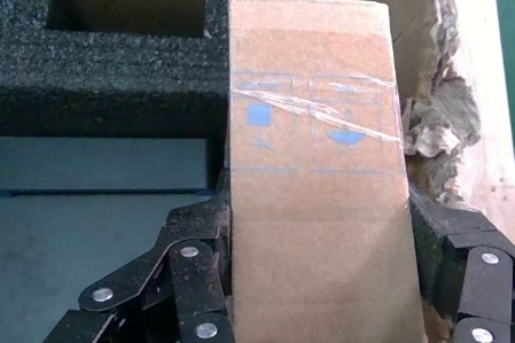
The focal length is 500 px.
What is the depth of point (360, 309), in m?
0.135
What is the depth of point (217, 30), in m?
0.317
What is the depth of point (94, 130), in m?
0.344
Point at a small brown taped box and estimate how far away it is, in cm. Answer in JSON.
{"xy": [329, 336], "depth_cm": 13.2}
